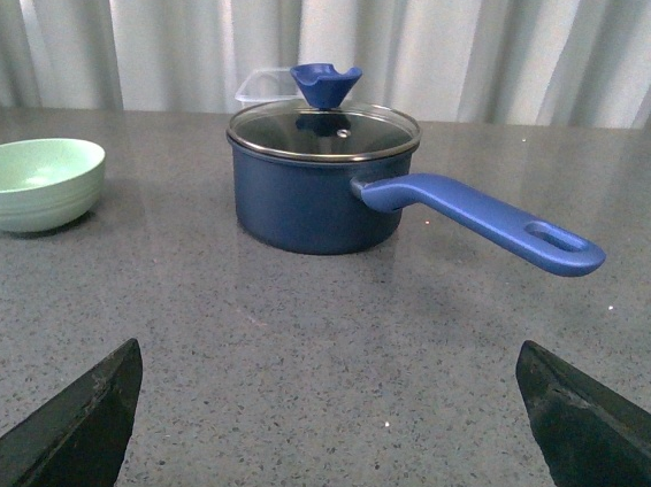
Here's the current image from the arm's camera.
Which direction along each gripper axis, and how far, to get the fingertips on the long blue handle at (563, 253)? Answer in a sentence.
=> Measured from the fingertips in the end effector's frame, the long blue handle at (563, 253) lies 12.3 cm to the right, 3.9 cm down and 10.9 cm forward.
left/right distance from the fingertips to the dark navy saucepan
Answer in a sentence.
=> The TCP must translate sideways to align with the dark navy saucepan, by 2.3 cm to the right.
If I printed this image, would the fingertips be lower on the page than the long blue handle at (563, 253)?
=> Yes.
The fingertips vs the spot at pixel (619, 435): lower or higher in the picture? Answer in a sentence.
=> In the picture, the fingertips appear higher than the spot at pixel (619, 435).
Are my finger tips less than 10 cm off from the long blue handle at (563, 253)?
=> no
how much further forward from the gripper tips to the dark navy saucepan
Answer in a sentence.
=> The axial distance from the jaws to the dark navy saucepan is 25.6 cm.
